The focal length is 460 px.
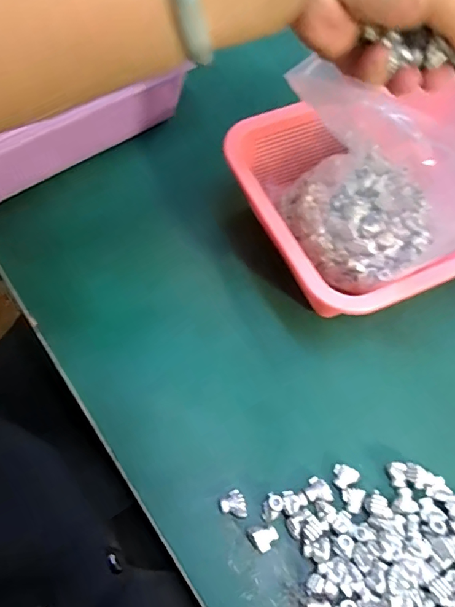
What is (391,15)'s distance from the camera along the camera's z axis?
8.35 inches

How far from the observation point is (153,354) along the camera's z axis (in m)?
0.367

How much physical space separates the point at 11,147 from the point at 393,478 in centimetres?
36.8

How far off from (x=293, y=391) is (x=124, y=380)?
0.132 metres

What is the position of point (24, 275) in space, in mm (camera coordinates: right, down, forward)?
(-167, -23, 375)

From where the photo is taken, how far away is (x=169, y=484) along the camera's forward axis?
314 millimetres

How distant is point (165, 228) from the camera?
0.420m

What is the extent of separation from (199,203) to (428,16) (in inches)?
9.99

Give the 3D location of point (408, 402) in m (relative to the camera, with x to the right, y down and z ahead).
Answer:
(0.144, 0.079, 0.361)

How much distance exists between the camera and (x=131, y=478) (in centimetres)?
31.4

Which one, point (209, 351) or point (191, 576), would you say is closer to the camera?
point (191, 576)

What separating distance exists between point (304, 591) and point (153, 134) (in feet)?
1.375

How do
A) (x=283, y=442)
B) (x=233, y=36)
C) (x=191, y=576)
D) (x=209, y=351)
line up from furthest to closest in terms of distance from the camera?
(x=209, y=351)
(x=283, y=442)
(x=191, y=576)
(x=233, y=36)

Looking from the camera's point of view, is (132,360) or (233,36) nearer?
(233,36)

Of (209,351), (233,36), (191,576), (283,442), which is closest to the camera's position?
(233,36)

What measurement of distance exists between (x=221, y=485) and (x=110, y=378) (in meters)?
0.117

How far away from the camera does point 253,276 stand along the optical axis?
0.414m

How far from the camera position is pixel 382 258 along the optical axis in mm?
352

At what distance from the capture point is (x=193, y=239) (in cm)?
42.2

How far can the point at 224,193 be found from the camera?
444 mm

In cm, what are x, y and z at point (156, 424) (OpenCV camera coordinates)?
(-5.3, 9.0, 33.8)

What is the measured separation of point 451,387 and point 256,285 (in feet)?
0.597

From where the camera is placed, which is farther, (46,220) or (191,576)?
(46,220)
